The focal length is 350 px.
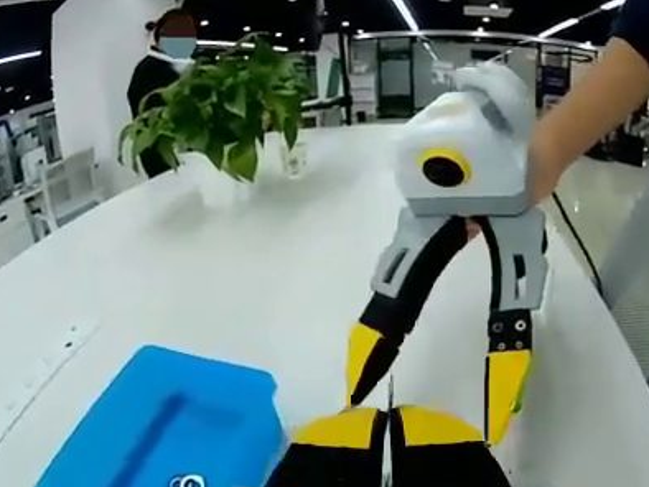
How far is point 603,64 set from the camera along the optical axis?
189 mm

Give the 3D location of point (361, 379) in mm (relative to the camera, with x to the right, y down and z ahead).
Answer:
(19, 78, 188)

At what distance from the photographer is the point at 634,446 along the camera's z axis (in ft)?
0.432

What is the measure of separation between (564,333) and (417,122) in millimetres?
235

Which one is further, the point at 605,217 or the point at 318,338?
the point at 605,217

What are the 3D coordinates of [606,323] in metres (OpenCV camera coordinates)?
(0.268, 0.078, 0.247)

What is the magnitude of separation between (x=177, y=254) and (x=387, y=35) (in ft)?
18.701

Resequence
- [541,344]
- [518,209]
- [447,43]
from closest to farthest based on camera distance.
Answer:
[518,209], [541,344], [447,43]

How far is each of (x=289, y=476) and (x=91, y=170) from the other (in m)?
2.704

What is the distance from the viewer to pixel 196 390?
237mm

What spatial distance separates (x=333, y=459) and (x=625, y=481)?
8.17 inches

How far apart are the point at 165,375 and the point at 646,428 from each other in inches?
14.38

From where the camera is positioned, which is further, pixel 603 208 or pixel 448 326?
pixel 603 208

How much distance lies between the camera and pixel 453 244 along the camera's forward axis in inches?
8.29

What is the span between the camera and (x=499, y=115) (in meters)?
0.158

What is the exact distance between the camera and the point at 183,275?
1.466ft

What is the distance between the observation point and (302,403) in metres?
0.240

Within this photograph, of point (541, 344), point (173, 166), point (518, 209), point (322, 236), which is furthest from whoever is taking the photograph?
point (173, 166)

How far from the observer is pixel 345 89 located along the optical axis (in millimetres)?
1899

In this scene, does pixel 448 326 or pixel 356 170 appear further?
pixel 356 170

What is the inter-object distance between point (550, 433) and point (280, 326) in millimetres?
253

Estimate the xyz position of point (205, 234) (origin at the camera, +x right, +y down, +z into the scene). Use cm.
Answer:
(-20.7, -1.6, 57.6)

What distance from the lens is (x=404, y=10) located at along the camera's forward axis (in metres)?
4.428
